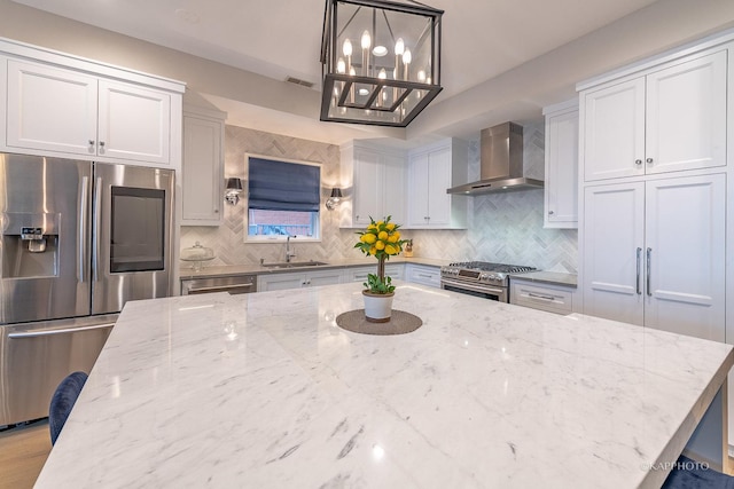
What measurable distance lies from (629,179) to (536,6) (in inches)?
52.2

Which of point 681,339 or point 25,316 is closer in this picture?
point 681,339

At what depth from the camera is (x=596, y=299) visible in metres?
2.35

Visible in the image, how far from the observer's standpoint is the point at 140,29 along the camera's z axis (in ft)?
7.63

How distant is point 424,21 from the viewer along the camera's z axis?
1.68 m

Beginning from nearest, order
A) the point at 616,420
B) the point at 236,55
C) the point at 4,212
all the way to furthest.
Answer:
the point at 616,420
the point at 4,212
the point at 236,55

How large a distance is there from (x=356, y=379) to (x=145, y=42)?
3.05 m

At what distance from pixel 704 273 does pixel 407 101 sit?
6.66 ft

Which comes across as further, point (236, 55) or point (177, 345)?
point (236, 55)

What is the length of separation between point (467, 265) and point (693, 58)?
7.52 feet

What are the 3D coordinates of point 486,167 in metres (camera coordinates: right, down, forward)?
(1.32, -0.85, 3.46)

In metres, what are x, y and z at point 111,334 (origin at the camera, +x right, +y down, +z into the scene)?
(-0.94, 0.33, 1.15)

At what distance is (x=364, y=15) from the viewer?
6.48 feet

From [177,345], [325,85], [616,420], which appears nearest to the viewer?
[616,420]

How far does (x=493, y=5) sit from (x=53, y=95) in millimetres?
2940

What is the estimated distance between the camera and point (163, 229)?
237cm

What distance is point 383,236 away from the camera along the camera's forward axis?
1.32 metres

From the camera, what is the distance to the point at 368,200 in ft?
13.6

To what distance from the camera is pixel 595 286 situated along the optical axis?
7.70ft

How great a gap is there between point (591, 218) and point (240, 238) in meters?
3.38

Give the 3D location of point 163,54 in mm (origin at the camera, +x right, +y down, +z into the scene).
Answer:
(-1638, -1532, 2527)

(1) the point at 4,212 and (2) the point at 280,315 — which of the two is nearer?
(2) the point at 280,315

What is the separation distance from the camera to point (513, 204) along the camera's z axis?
358cm
